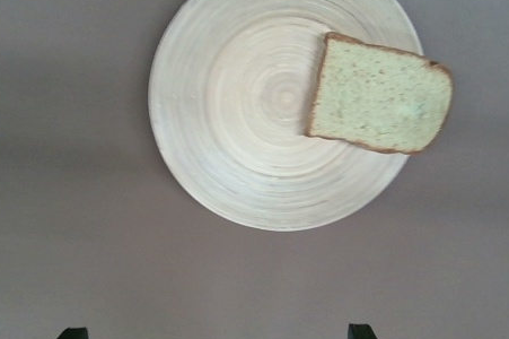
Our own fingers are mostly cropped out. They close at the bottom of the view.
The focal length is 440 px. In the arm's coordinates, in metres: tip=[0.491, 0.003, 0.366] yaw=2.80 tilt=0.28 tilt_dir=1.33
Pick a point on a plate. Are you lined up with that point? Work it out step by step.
Plate: pixel (238, 51)
Going straight down, the gripper lands at: (228, 109)
Error right in the picture ≈ 0.013 m
Error up in the picture ≈ 0.064 m
Picture right, in the arm's axes = (cos(yaw), sin(yaw)) = (cos(2.80), sin(2.80)) = (-0.942, 0.335)
Picture up, in the arm's axes = (-sin(yaw), cos(yaw)) = (-0.335, -0.942)
Move = error right × picture right + error up × picture up = 0.013 × (-0.942, 0.335) + 0.064 × (-0.335, -0.942) = (-0.034, -0.056) m
Goal = tip + move = (0.491, 0.003) + (-0.034, -0.056) = (0.457, -0.053) m
Length of the move = √((-0.034)² + (-0.056)²) = 0.066 m
Lined up (within 0.02 m)? 0.066 ≥ 0.02, so no
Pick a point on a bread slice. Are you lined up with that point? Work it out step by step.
Bread slice: pixel (382, 101)
Going straight down, the gripper lands at: (228, 109)
Error right in the picture ≈ 0.164 m
Error up in the picture ≈ 0.013 m
Picture right, in the arm's axes = (cos(yaw), sin(yaw)) = (cos(2.80), sin(2.80)) = (-0.942, 0.335)
Picture up, in the arm's axes = (-sin(yaw), cos(yaw)) = (-0.335, -0.942)
Move = error right × picture right + error up × picture up = 0.164 × (-0.942, 0.335) + 0.013 × (-0.335, -0.942) = (-0.159, 0.043) m
Goal = tip + move = (0.491, 0.003) + (-0.159, 0.043) = (0.332, 0.046) m
Length of the move = √((-0.159)² + 0.043²) = 0.165 m
Lined up (within 0.02 m)? 0.165 ≥ 0.02, so no
